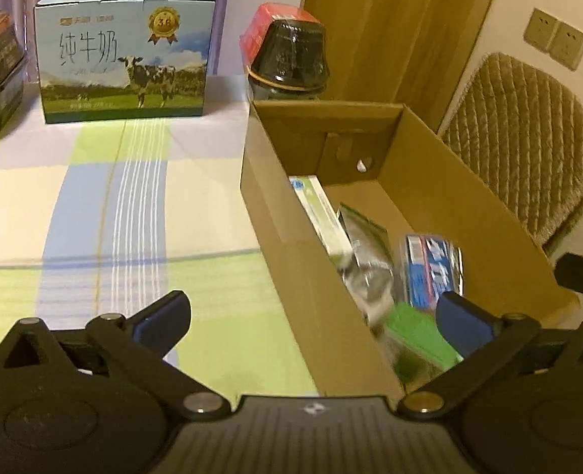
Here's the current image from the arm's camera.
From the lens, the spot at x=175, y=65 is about 0.495 metres away.
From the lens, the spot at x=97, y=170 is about 0.448 metres away.
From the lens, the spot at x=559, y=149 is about 0.595 metres away.
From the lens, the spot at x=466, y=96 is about 0.796 metres away.
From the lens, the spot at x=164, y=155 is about 0.495 metres away.
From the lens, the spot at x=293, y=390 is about 0.310 metres away.
